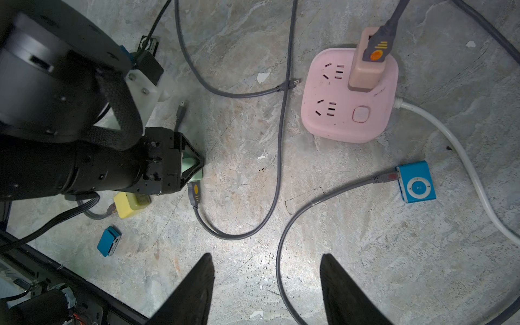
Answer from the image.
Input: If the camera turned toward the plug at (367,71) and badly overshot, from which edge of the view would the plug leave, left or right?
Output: left
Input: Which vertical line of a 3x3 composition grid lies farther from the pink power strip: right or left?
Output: left
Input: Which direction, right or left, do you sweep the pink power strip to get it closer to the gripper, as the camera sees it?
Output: left
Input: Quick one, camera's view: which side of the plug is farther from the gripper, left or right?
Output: right
